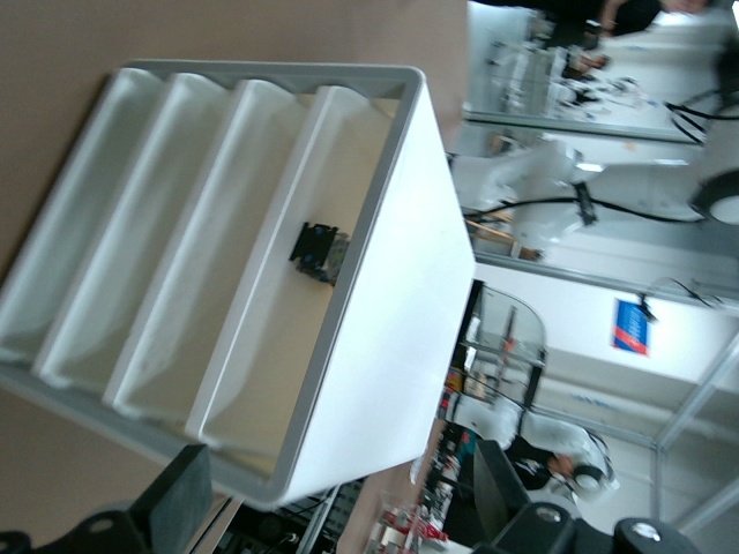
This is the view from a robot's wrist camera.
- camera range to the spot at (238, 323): 27.5 centimetres
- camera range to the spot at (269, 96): 33.9 centimetres
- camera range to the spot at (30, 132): 34.3 centimetres
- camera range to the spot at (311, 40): 65.4 centimetres
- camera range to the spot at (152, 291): 30.1 centimetres
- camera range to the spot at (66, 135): 36.8 centimetres
